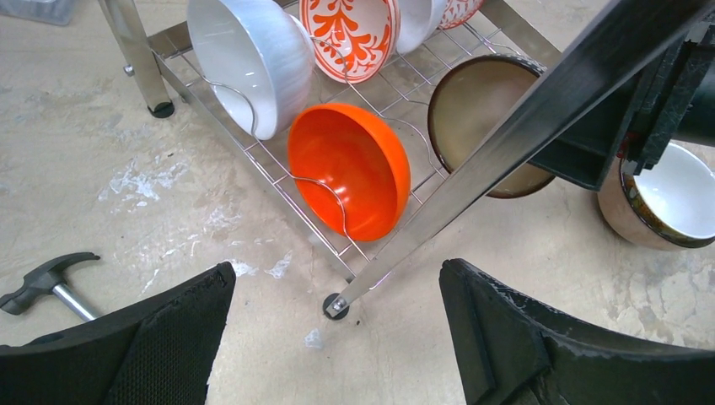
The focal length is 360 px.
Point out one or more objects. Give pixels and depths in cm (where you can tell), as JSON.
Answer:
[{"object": "small hammer", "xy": [46, 283], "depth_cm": 27.3}, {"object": "white bowl", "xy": [249, 59]}]

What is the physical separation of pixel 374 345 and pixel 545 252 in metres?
0.222

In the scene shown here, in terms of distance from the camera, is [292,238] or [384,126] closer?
[384,126]

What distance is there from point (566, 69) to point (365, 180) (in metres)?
0.216

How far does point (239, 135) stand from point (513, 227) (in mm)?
313

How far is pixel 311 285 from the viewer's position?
0.333 metres

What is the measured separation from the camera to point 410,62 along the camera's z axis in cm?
46.2

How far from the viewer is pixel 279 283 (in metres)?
0.327

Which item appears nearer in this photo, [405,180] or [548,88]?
[548,88]

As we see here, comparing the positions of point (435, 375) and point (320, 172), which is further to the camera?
point (435, 375)

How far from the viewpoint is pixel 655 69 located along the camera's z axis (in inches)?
7.18

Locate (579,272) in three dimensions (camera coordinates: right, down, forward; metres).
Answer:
(0.244, 0.075, 0.404)

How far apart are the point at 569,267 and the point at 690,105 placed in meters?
0.246

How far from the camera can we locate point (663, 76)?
18.4cm

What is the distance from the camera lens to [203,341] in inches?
4.68

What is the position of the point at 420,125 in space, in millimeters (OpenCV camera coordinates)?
(68, -95, 429)

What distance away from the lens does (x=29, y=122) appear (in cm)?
32.8

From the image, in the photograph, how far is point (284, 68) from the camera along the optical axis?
25.3 centimetres
